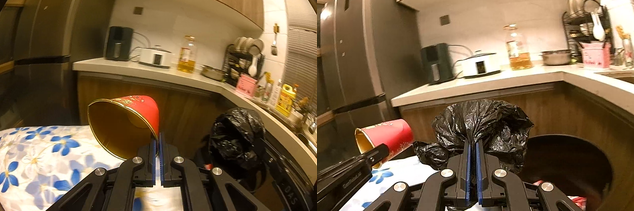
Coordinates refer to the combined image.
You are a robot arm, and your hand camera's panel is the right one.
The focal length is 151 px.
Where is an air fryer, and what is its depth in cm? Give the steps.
Pixel: (437, 63)
Edges: (423, 66), (452, 60)
Size in the image = √((452 - 423)² + (66 - 60)²) = 30 px
Physical size ≈ 22.4 cm
Distance from the camera = focal length × physical size / size in the image = 151 × 22.4 / 30 = 112.7 cm
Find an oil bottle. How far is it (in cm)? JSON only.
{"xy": [518, 48], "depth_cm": 96.8}
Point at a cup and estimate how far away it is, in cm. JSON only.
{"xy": [385, 139], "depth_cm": 18.6}
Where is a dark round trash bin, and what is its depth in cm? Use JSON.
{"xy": [576, 164], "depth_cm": 26.3}
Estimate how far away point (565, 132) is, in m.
0.731
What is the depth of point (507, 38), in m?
0.991
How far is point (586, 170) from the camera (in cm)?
23.5
